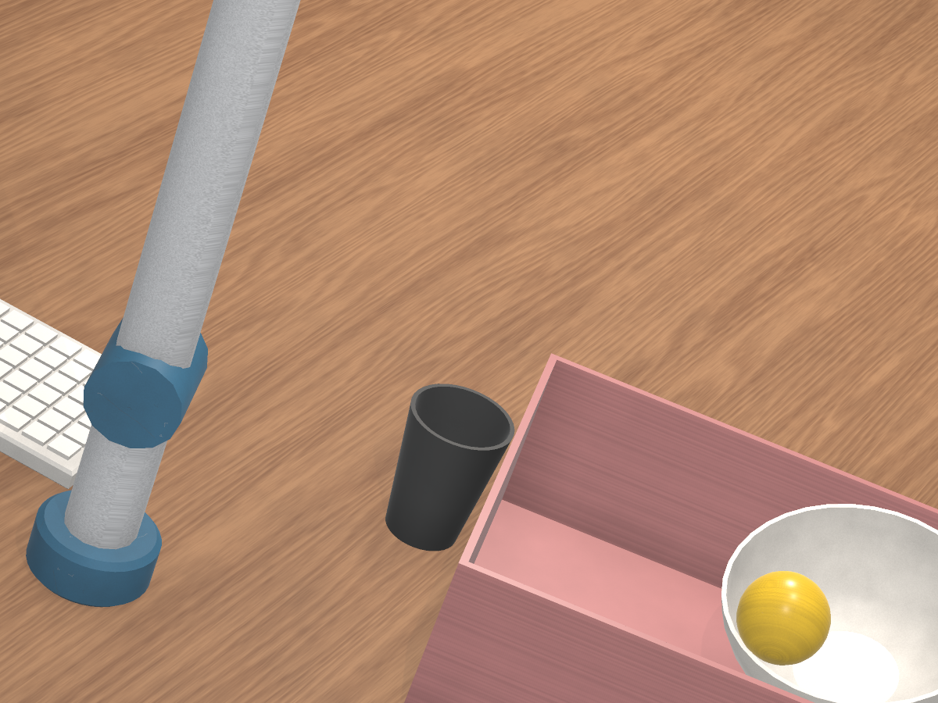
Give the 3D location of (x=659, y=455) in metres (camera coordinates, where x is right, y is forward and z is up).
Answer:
(0.125, 2.032, -0.068)

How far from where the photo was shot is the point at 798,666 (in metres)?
1.945

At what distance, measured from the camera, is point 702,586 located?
206.5 cm

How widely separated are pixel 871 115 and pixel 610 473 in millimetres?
806

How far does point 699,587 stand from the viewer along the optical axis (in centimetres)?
206.3

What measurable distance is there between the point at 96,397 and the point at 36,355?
257mm

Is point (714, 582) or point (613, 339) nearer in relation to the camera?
point (714, 582)

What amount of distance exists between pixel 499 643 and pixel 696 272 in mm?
664

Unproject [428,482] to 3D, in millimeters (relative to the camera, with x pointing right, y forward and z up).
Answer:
(-26, 1972, -83)

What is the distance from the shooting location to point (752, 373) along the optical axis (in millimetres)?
2319

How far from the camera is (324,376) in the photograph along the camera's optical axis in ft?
7.014

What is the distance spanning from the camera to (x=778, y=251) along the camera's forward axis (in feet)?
8.166

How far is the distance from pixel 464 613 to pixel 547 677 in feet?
0.205

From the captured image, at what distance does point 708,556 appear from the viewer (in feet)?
6.757

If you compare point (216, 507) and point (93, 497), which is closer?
point (93, 497)

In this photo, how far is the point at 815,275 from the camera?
8.123ft

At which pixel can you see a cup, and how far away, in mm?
[445, 463], 1960 mm
